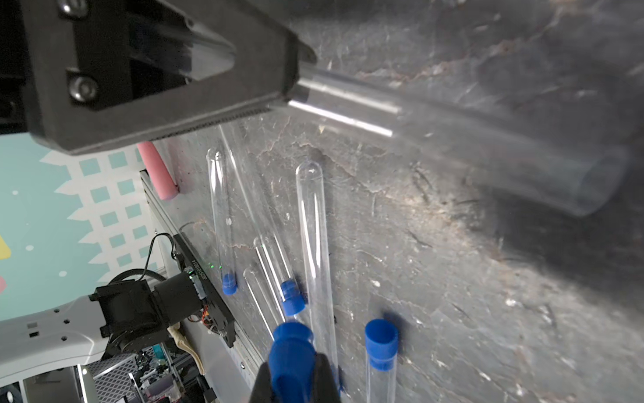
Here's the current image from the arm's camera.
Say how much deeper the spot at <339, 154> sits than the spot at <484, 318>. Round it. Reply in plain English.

The spot at <339, 154> is farther by 3 cm.

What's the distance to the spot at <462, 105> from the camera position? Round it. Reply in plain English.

It's 10 cm away.

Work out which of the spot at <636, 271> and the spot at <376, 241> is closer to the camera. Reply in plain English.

The nearer one is the spot at <636, 271>.

